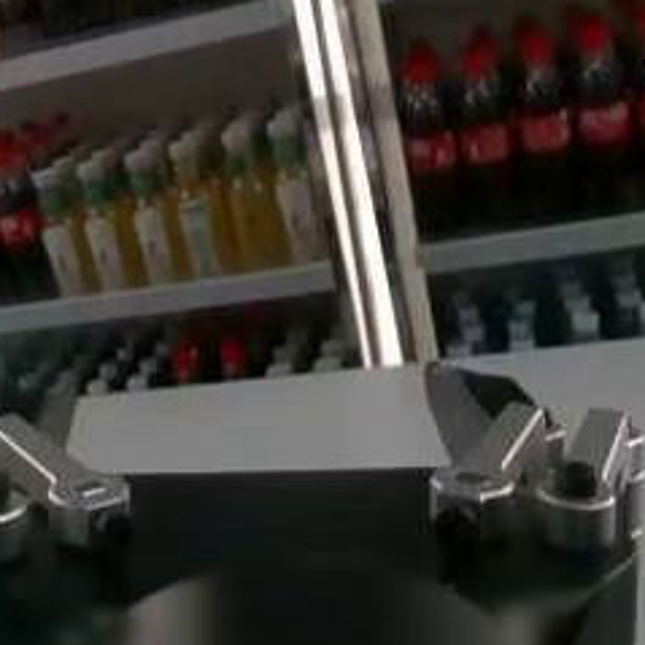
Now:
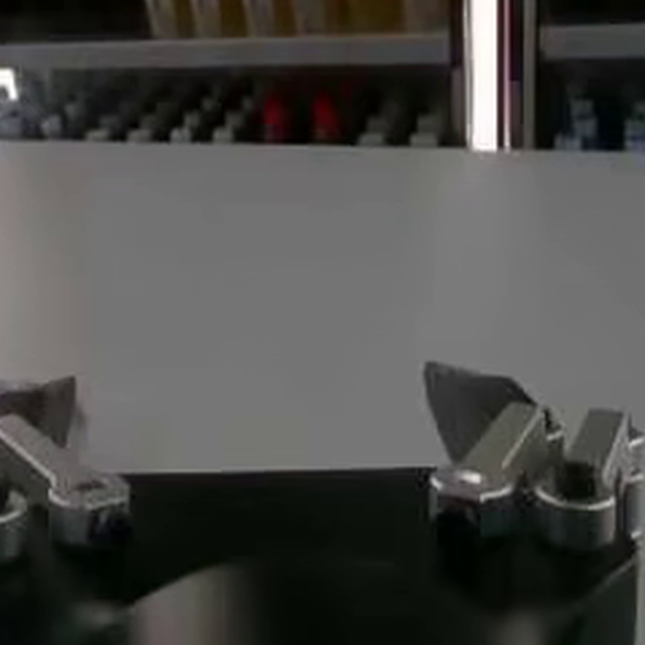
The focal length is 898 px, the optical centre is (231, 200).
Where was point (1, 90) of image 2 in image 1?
out of view
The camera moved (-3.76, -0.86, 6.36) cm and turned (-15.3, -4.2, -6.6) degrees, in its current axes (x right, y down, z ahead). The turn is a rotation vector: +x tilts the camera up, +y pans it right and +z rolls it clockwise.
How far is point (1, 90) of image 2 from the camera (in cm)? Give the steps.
Same point in image 1: out of view, so can't triangulate
Depth by eye ≈ 164.8 cm
